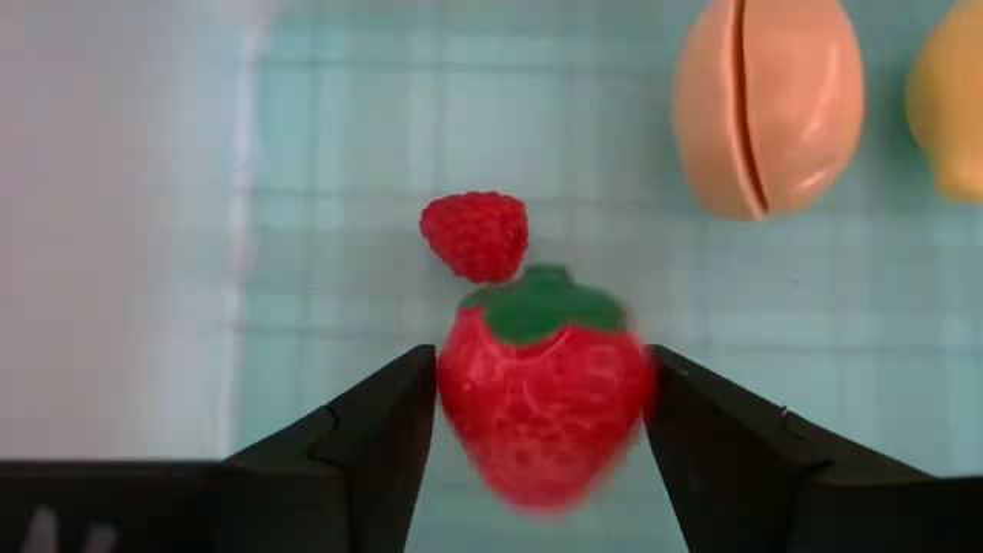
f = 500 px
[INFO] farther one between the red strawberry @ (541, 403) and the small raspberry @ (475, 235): the small raspberry
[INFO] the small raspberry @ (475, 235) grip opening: 1.0 in
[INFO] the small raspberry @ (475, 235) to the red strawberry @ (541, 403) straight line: 1.8 in
